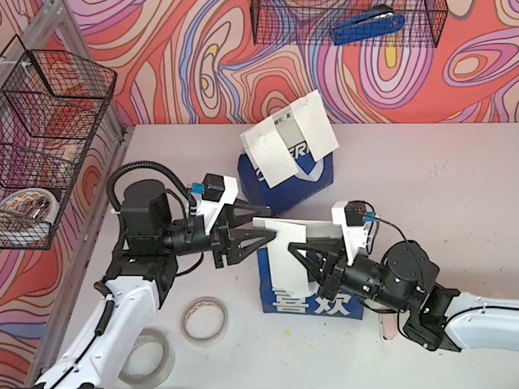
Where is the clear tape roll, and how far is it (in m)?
(150, 360), 0.835 m
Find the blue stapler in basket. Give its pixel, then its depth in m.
(381, 19), 0.903 m
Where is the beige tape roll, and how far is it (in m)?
(205, 321), 0.890 m
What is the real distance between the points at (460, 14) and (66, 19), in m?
0.87
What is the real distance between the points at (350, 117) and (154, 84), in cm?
52.7
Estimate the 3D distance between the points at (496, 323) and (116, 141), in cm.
107.6
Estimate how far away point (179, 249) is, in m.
0.67
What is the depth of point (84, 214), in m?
1.10
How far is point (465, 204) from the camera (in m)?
1.06
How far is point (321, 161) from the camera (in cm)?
97.9
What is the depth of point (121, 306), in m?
0.54
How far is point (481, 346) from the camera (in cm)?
58.6
